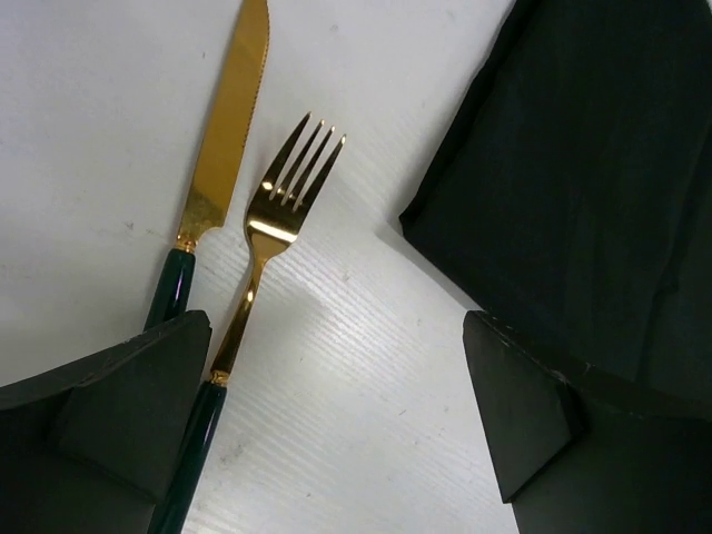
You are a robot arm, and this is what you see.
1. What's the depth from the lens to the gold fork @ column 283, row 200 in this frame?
17.9 cm
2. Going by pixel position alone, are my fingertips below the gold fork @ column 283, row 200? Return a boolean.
True
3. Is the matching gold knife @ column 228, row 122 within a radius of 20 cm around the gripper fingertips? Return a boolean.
True
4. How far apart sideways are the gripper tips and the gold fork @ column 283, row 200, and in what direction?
Left by 2.5 cm
